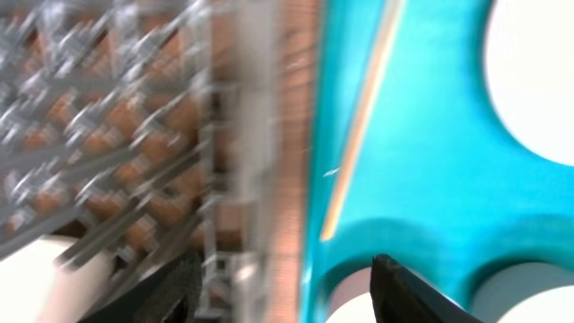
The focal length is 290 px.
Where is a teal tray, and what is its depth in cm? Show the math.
Position in the image: (459, 205)
Endpoints: (311, 161), (551, 161)
Size in pixels = 551 - 311 = 240 px
Actual size ~ 19.4 cm
Distance = focal length * actual size / size in pixels = 290 * 19.4 / 240 = 23.4 cm
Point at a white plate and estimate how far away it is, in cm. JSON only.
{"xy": [529, 50], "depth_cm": 20.3}
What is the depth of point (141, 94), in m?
0.224
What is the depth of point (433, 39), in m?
0.211
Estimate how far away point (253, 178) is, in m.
0.240
